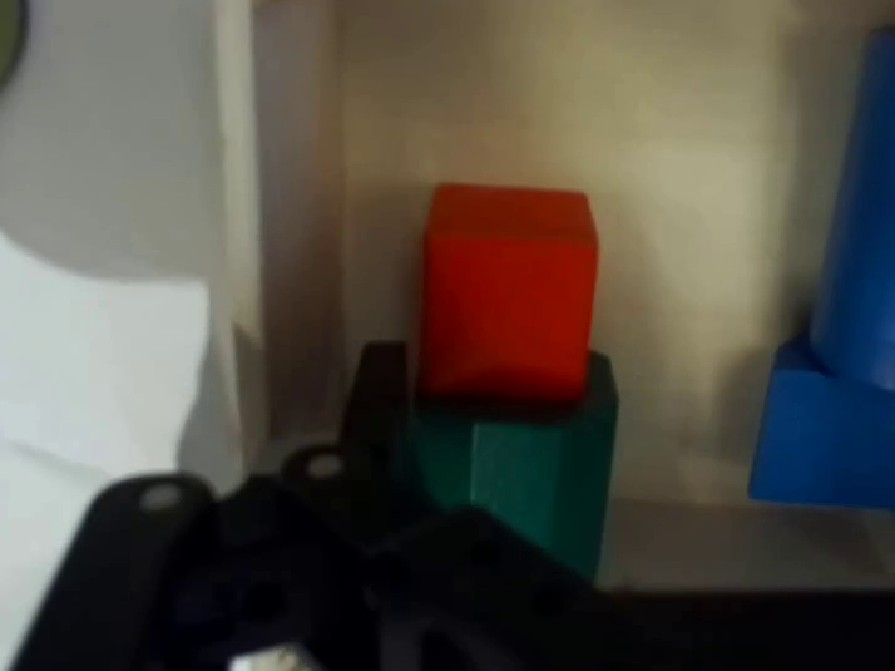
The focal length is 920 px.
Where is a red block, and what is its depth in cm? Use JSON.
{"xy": [513, 242], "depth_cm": 15.7}
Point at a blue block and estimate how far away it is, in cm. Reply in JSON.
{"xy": [830, 462], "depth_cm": 17.4}
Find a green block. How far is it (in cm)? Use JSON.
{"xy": [513, 459], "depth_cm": 15.9}
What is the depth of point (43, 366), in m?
0.208
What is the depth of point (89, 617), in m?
0.089
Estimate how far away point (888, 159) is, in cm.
15.6
